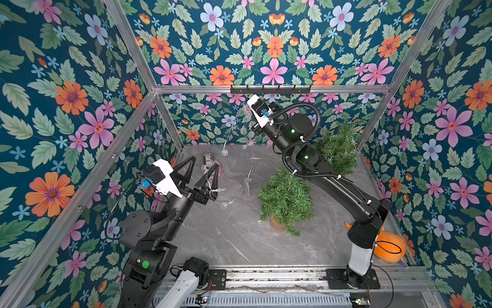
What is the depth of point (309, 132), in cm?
45.1
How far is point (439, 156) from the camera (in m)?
0.721
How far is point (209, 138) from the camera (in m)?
1.226
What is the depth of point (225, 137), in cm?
120.7
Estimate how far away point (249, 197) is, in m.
0.985
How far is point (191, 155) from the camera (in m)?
1.188
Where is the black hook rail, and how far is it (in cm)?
(247, 91), 93.3 cm
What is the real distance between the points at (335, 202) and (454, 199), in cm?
51.5
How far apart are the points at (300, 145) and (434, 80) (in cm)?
68.9
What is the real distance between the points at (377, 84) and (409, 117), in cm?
23.0
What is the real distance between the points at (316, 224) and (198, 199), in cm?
66.2
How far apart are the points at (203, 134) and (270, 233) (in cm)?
72.8
